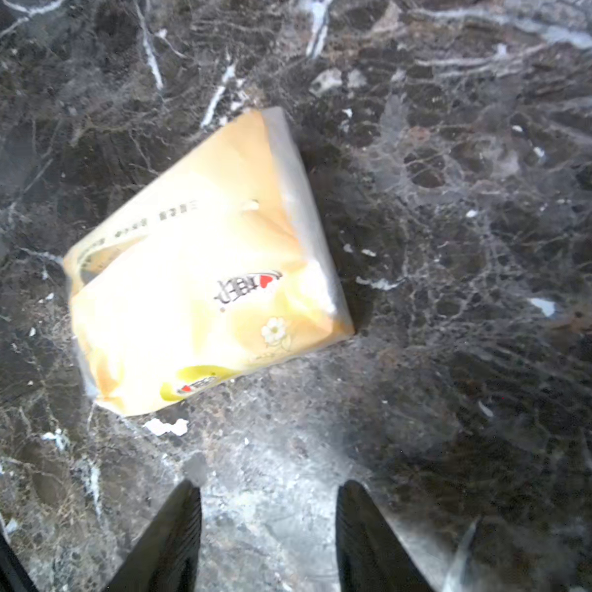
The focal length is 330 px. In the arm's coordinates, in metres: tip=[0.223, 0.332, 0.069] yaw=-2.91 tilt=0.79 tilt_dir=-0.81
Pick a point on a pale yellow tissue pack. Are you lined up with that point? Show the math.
Pale yellow tissue pack: pixel (207, 292)
Going straight down, the gripper lands at: (326, 453)
Error right in the picture ≈ -0.026 m
Error up in the picture ≈ 0.059 m
Picture right, in the arm's axes = (cos(yaw), sin(yaw)) = (cos(-2.91), sin(-2.91)) = (-0.973, -0.230)
Picture up, in the arm's axes = (-sin(yaw), cos(yaw)) = (0.230, -0.973)
Move = error right × picture right + error up × picture up = -0.026 × (-0.973, -0.230) + 0.059 × (0.230, -0.973) = (0.039, -0.051) m
Target = tip + move = (0.223, 0.332) + (0.039, -0.051) = (0.262, 0.281) m
Length of the move = √(0.039² + (-0.051)²) = 0.064 m
Lined up (within 0.02 m)? 0.064 ≥ 0.02, so no
